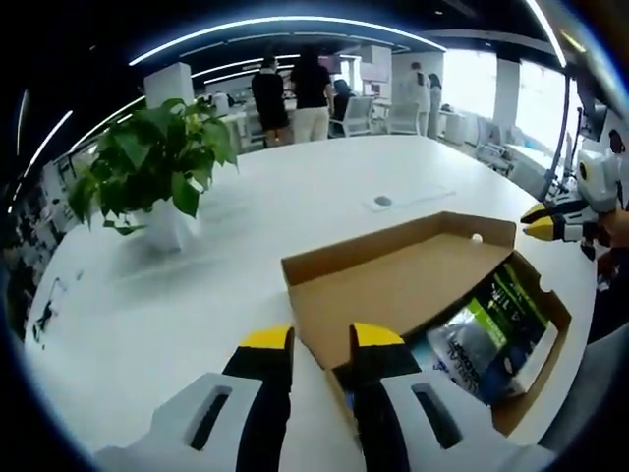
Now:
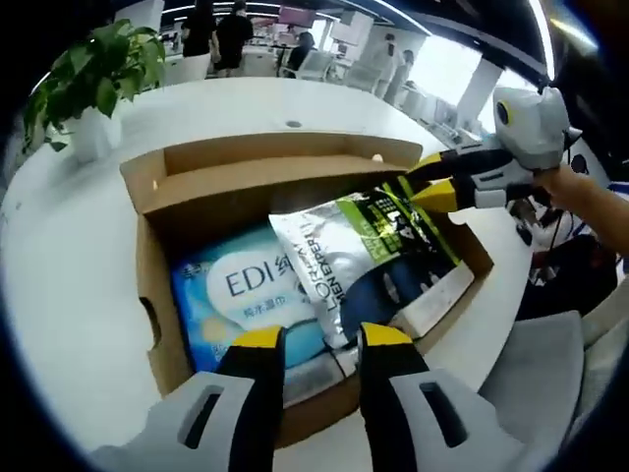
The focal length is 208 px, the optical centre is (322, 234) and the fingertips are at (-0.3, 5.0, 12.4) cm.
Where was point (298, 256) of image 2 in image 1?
[450, 361]
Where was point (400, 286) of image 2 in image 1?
[513, 360]
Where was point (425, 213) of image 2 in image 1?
[524, 291]
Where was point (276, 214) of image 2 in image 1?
[430, 330]
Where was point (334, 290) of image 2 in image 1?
[474, 378]
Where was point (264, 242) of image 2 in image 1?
[423, 354]
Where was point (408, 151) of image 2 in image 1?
[506, 231]
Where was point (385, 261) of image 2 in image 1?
[504, 345]
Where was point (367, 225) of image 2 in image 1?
[491, 321]
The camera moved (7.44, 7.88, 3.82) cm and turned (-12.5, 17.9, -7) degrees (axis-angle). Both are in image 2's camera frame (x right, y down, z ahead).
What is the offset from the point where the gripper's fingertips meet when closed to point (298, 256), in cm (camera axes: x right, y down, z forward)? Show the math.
Same point in image 1: (450, 361)
Lens distortion: too large to triangulate
Depth by eye ≈ 16.0 cm
Right of the camera = (x − centre x) × depth / focal length = (298 − 322) × 16.0 / 208 = -1.8 cm
Down from the camera = (y − centre y) × depth / focal length = (256 − 234) × 16.0 / 208 = 1.7 cm
From the fingertips = (right, down, depth) − fingertips = (-1.8, 1.7, 16.0) − (-0.3, 5.0, 12.4) = (-1.5, -3.3, 3.6) cm
Would the fingertips close on that exact spot? no
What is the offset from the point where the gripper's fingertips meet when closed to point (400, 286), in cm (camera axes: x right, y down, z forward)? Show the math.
Same point in image 1: (513, 360)
Lens distortion: too large to triangulate
Depth by eye ≈ 15.9 cm
Right of the camera ≈ 6.4 cm
Down from the camera ≈ 4.3 cm
From the fingertips = (right, down, depth) − fingertips = (6.4, 4.3, 15.9) − (-0.3, 5.0, 12.4) = (6.7, -0.7, 3.5) cm
Would the fingertips close on that exact spot? no
